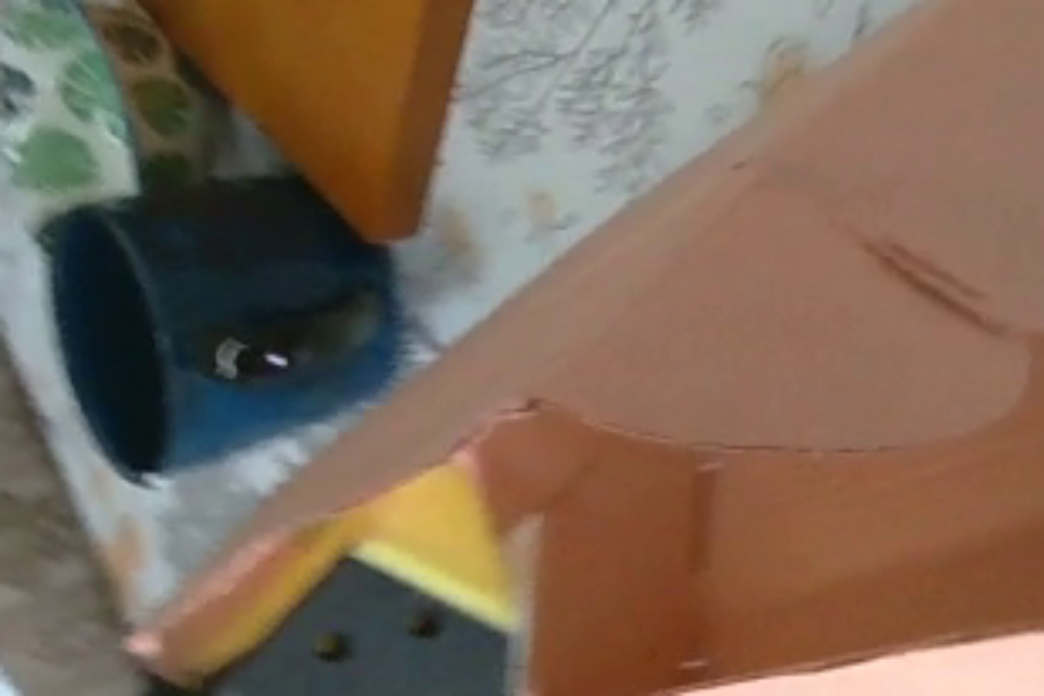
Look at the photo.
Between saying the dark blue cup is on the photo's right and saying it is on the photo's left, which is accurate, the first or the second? The second
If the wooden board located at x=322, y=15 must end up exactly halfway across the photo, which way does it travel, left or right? Right
